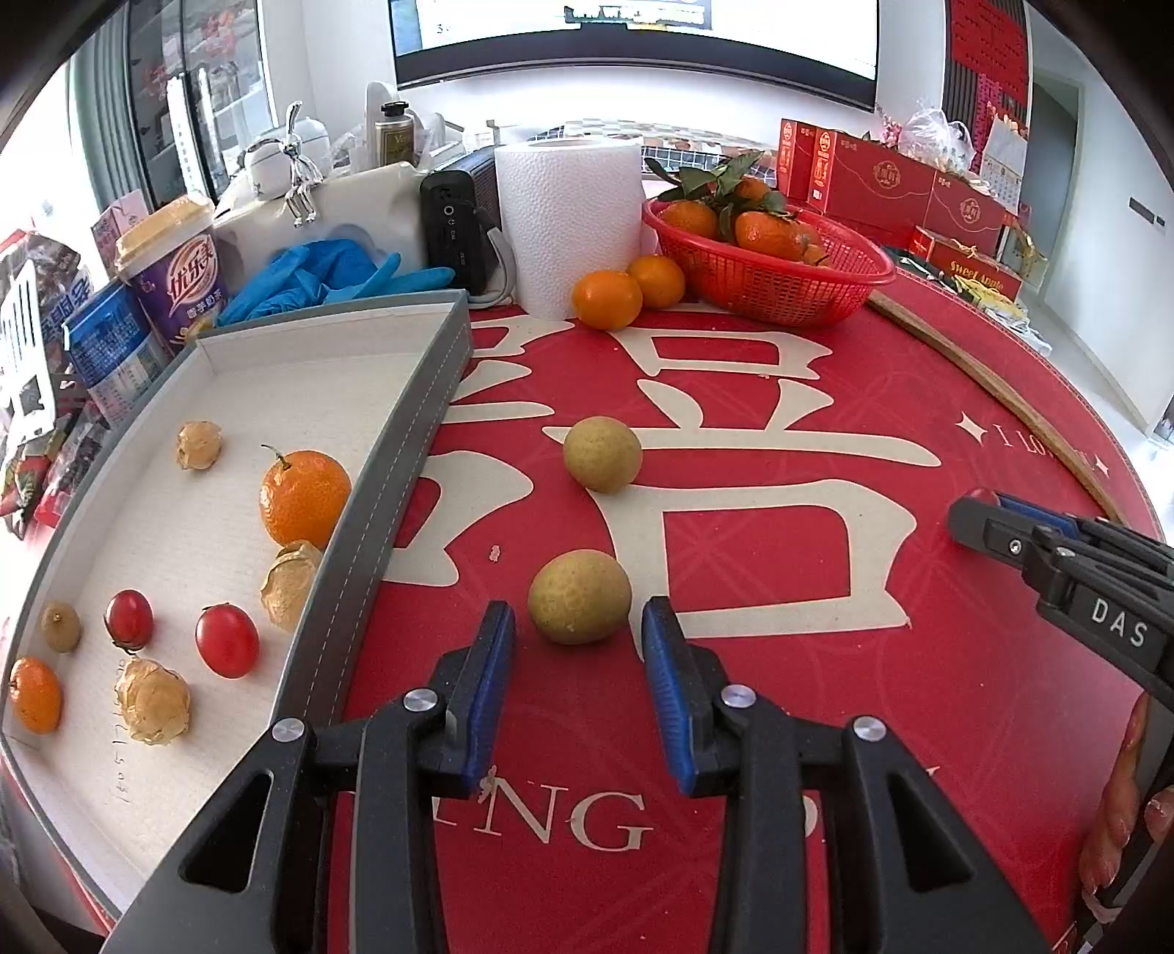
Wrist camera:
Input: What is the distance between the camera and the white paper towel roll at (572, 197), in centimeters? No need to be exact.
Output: 19 cm.
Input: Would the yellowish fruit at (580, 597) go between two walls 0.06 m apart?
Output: Yep.
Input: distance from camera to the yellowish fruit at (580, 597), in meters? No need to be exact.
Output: 0.11 m.
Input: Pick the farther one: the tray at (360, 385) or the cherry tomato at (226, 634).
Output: The tray.
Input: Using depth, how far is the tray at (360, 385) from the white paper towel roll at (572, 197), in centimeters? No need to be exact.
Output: 14 cm.
